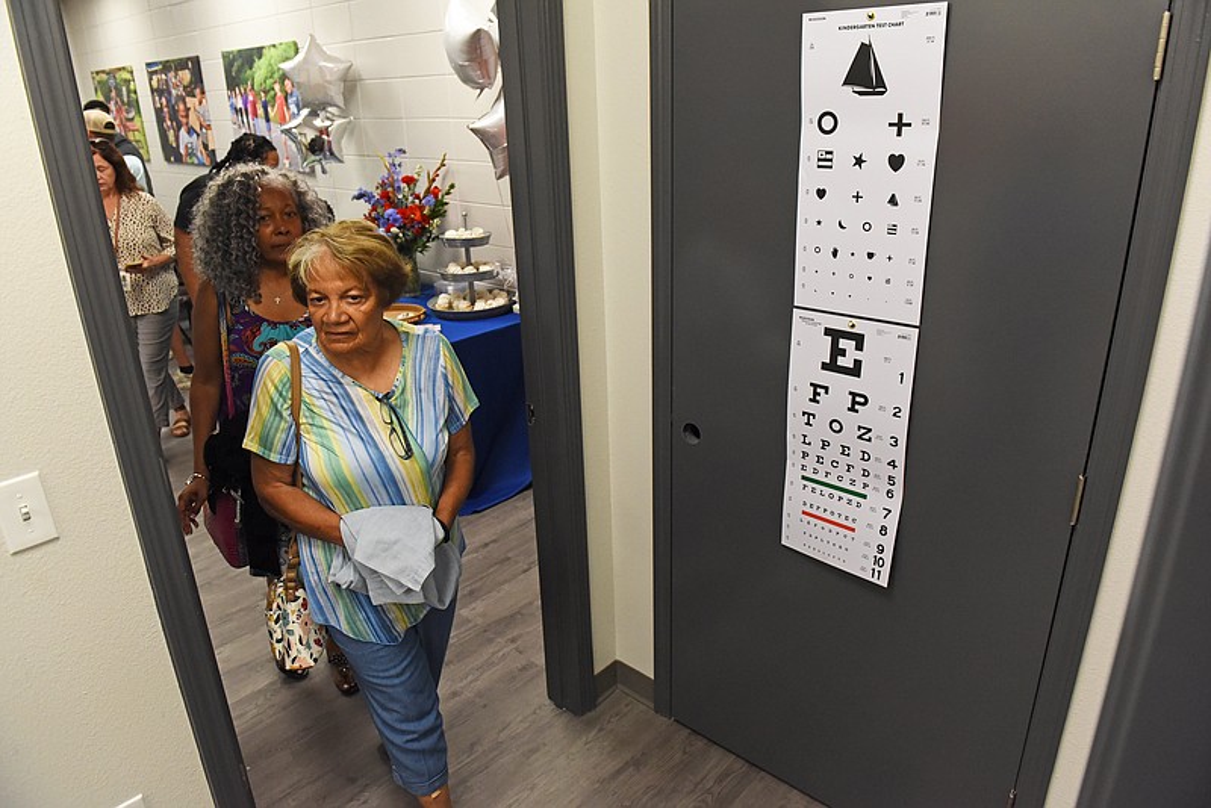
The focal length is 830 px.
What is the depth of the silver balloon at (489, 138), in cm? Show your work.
Opposite edges: (499, 92), (506, 176)
Real span ≈ 33.5 cm
Span in the image = √((506 − 499)² + (176 − 92)²) = 84 px
Depth = focal length × real span ÷ span in the image = 830 × 33.5 ÷ 84 = 331.0 cm
